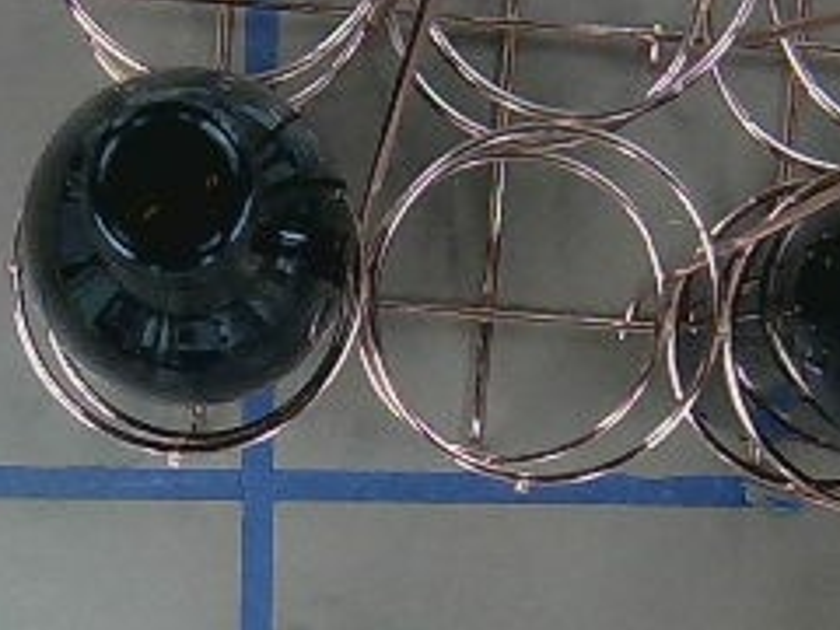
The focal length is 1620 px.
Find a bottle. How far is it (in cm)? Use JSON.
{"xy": [187, 232], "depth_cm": 25.0}
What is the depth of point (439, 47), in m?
0.498
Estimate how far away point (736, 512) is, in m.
0.511
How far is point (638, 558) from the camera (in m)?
0.512
